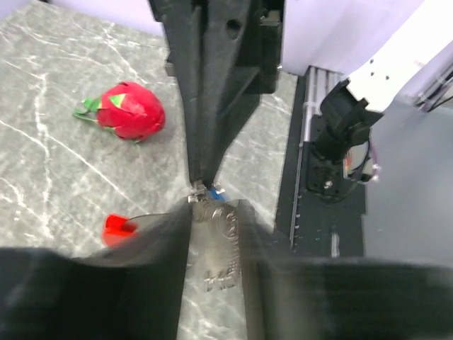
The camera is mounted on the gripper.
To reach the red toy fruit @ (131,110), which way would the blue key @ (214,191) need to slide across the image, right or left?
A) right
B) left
B) left
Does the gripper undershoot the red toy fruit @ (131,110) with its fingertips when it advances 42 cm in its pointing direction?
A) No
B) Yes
A) No
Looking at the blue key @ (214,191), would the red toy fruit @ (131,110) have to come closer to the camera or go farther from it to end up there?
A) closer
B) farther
A) closer
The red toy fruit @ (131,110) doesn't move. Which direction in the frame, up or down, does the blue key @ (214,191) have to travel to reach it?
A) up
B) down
A) up
